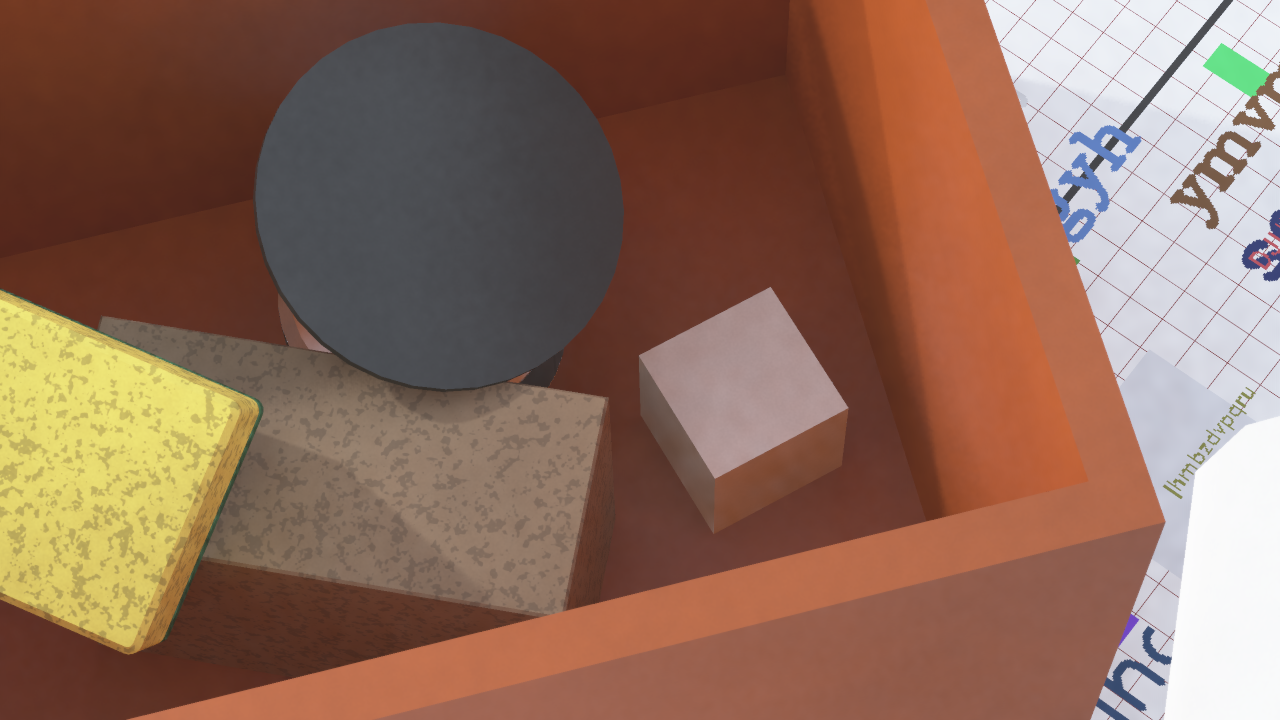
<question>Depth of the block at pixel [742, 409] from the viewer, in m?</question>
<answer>0.921 m</answer>
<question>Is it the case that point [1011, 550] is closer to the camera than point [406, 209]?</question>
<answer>yes</answer>
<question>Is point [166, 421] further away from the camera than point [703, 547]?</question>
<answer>no</answer>
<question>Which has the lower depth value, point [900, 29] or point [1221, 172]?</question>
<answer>point [900, 29]</answer>
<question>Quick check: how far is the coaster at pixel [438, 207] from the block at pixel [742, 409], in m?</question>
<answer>0.112 m</answer>
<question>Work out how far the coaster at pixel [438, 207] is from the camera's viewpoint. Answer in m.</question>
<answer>0.872 m</answer>
